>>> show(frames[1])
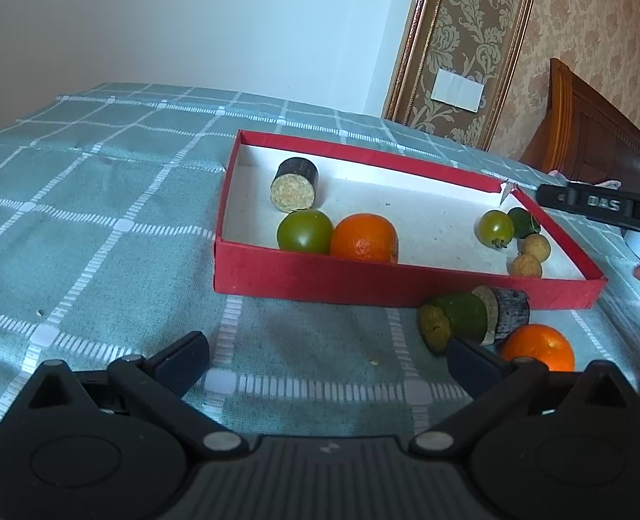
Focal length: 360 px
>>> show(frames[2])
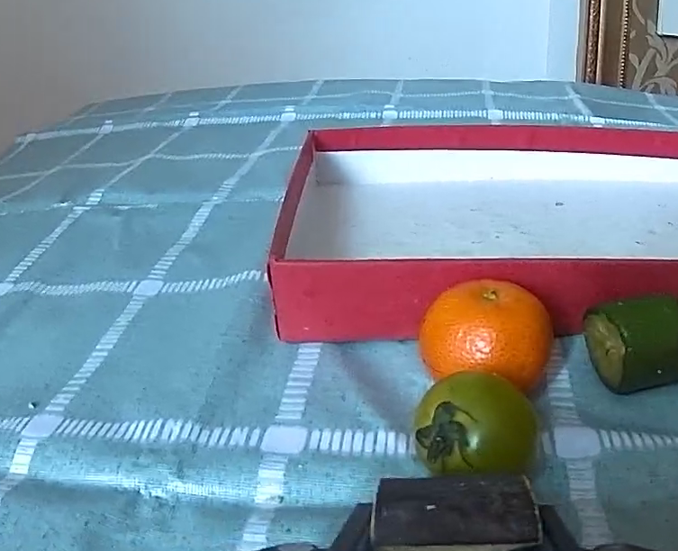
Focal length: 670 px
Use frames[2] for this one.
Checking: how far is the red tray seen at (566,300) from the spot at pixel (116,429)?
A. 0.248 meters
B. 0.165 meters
B

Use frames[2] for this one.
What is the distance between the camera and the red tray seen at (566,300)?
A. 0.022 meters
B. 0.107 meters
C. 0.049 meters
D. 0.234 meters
D

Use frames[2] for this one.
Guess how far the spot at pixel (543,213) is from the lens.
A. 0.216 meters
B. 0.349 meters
B

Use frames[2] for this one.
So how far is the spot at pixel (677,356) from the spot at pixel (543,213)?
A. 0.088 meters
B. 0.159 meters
B

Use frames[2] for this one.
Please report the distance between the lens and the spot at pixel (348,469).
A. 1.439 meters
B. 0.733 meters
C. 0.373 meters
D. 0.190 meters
D

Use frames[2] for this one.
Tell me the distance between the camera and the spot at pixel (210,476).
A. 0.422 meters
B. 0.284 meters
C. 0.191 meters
C

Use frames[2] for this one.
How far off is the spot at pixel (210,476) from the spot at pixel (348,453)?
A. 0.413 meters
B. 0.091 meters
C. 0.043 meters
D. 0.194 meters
C

